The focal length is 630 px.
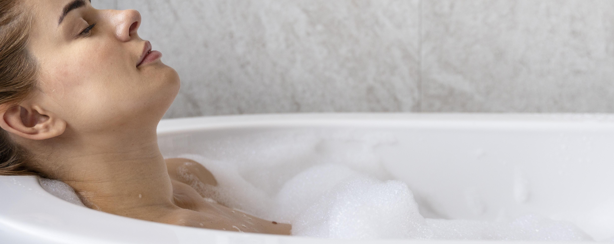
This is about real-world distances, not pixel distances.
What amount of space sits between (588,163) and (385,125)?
1.13ft

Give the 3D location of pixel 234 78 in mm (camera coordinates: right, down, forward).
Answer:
(-170, -101, 1489)

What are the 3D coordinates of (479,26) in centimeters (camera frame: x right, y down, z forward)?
(40, -22, 146)

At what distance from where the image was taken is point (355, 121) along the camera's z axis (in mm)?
1094

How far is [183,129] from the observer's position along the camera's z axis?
1037 millimetres

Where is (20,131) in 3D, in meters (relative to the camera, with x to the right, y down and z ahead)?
(-0.30, 0.01, 0.66)

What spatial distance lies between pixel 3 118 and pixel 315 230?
15.5 inches

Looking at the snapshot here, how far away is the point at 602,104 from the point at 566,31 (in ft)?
0.64

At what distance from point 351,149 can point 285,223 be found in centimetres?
24

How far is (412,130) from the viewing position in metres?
1.09

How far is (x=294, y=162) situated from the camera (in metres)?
1.08

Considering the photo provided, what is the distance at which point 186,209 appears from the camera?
0.75m

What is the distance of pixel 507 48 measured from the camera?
1.47m

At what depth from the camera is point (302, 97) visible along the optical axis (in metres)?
1.50

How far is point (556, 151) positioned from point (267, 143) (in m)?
0.49

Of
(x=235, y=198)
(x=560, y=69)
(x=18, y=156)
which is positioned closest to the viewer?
(x=18, y=156)

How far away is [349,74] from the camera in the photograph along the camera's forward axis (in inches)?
58.4

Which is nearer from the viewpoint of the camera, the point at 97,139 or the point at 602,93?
the point at 97,139

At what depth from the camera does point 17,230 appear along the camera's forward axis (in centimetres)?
47

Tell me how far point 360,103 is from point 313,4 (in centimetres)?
26

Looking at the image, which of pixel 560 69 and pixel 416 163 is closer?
pixel 416 163

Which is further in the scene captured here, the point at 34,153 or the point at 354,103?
the point at 354,103

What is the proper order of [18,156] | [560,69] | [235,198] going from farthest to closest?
1. [560,69]
2. [235,198]
3. [18,156]
